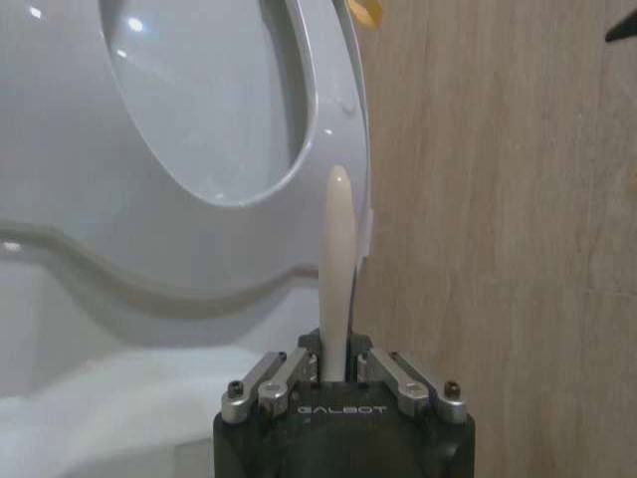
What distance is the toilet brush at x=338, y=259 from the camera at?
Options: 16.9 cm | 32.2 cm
16.9 cm
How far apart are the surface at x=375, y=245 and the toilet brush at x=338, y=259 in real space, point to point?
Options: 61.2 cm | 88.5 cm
61.2 cm
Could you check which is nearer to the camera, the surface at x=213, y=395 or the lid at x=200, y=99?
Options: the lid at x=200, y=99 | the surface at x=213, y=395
the surface at x=213, y=395
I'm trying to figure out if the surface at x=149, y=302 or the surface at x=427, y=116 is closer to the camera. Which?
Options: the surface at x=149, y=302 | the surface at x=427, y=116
the surface at x=149, y=302
